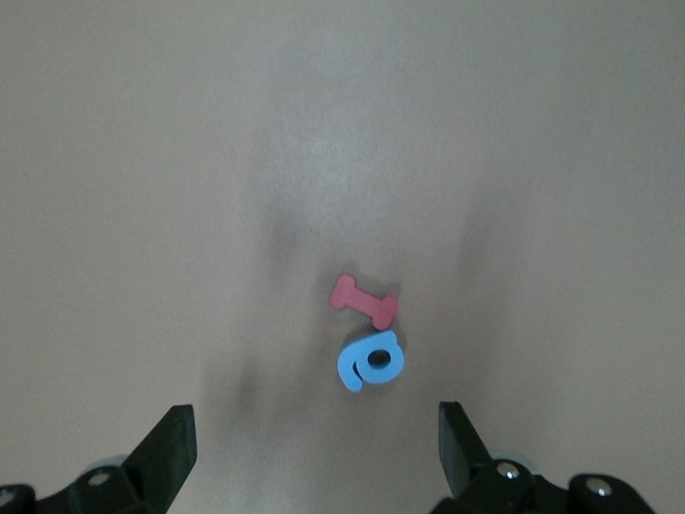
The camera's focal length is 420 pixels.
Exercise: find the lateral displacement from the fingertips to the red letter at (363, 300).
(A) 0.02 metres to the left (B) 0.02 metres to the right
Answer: B
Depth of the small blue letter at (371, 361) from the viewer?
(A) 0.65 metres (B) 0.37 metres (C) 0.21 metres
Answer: C
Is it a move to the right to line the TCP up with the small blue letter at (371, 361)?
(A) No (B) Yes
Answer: B
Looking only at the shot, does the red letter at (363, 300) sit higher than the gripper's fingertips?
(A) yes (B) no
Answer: A
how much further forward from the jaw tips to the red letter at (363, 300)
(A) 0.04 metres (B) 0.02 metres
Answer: A
